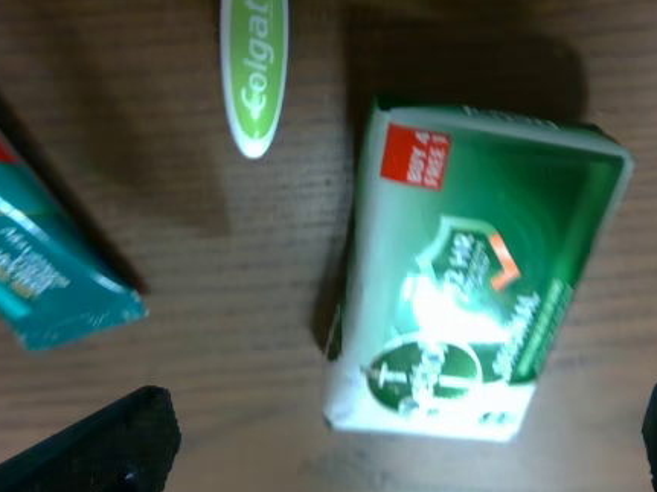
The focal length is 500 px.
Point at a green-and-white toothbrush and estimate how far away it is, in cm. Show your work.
Pixel: (255, 58)
Endpoints: (221, 60), (287, 60)
Apparent span = 287 - 221 = 66 px
Real span ≈ 1.3 cm
Depth = focal length * real span / apparent span = 500 * 1.3 / 66 = 9.8 cm
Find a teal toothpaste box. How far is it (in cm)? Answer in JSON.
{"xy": [6, 226], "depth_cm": 10.8}
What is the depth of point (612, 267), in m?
0.146
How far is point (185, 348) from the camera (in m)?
0.144
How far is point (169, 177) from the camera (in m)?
0.119
